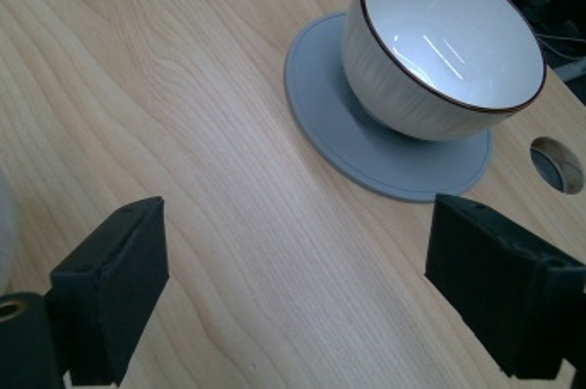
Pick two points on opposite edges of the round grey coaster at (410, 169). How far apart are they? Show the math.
Actual size ≈ 14.7 cm
Edge pixels: (289, 51), (463, 190)
Size in pixels = √((463 - 289)² + (190 - 51)²) = 223 px
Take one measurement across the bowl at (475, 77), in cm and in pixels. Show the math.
Actual size ≈ 11.7 cm
Edge pixels: (342, 63), (544, 63)
Size in pixels = 544 - 342 = 202 px
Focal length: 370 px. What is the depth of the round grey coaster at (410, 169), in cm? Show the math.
Depth = focal length · actual size / size in pixels = 370 · 14.7 / 223 = 24.4 cm
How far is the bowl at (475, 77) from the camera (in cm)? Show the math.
Depth = focal length · actual size / size in pixels = 370 · 11.7 / 202 = 21.4 cm
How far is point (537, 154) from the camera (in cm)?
30.3
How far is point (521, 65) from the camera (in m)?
0.218
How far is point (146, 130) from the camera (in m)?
0.204
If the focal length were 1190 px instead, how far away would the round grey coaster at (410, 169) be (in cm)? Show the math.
Depth = focal length · actual size / size in pixels = 1190 · 14.7 / 223 = 78.4 cm
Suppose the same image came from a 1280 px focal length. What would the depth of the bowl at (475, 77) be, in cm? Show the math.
Depth = focal length · actual size / size in pixels = 1280 · 11.7 / 202 = 74.1 cm
